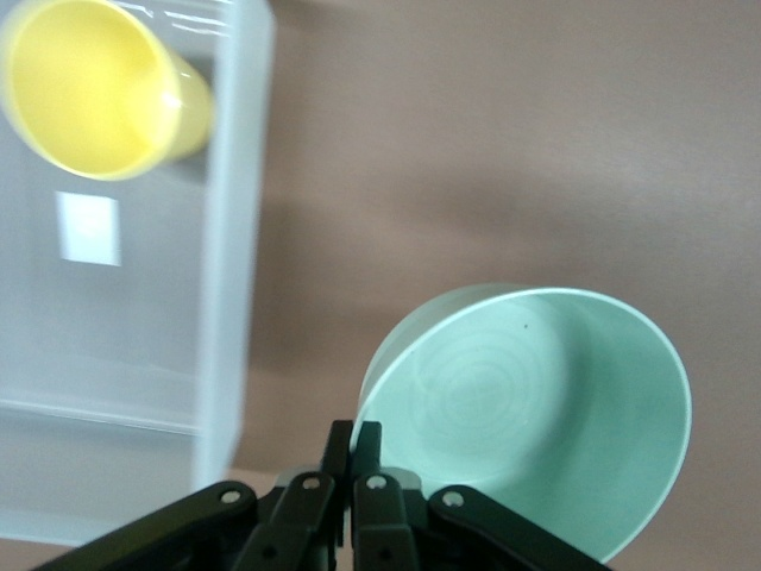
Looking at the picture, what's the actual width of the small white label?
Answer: approximately 3.9 cm
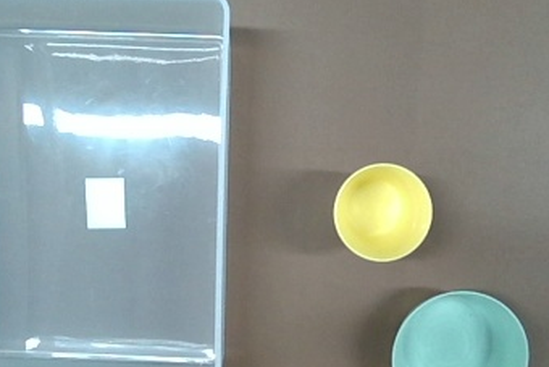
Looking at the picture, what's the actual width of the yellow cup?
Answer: approximately 8.3 cm
